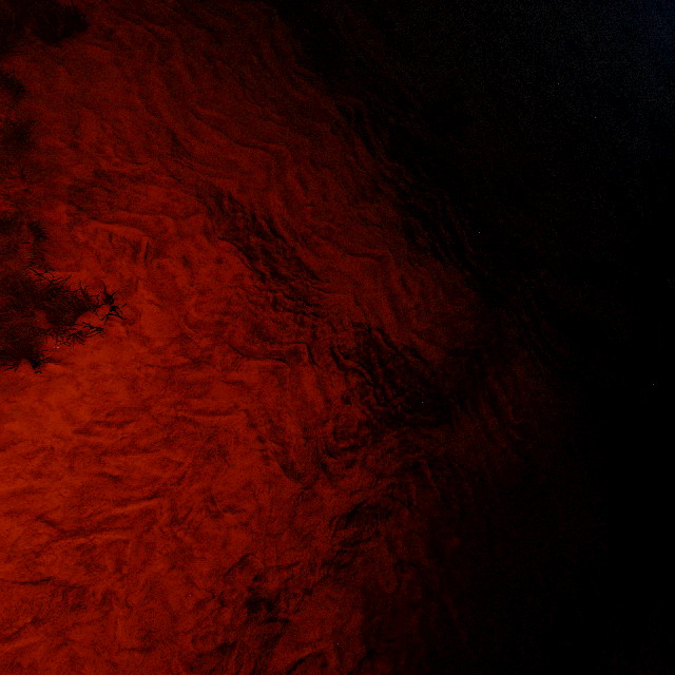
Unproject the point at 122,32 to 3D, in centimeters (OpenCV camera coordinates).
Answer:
(-180, -257, 284)

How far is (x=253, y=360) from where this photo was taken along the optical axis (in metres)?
2.50

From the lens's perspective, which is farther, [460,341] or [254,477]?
[460,341]

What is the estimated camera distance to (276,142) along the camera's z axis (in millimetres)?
3244

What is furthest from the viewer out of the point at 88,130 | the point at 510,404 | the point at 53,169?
the point at 510,404

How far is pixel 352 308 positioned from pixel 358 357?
447mm

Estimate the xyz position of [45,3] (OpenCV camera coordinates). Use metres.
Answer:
(-2.10, -2.41, 2.44)

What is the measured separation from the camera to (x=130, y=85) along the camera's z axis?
277 centimetres

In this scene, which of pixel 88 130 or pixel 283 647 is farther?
pixel 88 130

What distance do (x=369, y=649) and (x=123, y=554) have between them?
66.8 inches

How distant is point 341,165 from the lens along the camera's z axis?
3520 mm

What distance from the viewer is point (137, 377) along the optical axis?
2.18 m

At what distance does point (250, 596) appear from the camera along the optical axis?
81.5 inches

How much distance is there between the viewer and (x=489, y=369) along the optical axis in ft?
11.4

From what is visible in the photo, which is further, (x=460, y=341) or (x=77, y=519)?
(x=460, y=341)

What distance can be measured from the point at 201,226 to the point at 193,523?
6.97 feet

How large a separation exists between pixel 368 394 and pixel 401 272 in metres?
1.31

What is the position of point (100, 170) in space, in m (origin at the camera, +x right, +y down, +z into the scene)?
(-1.75, -1.24, 2.50)

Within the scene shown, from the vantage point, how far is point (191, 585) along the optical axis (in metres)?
1.97

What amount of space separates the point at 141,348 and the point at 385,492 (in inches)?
80.6

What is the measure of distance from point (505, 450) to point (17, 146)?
4.55 meters

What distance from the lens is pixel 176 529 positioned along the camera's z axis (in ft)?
6.59

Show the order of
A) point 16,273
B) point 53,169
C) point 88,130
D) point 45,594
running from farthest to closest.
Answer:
point 88,130 > point 53,169 > point 16,273 > point 45,594
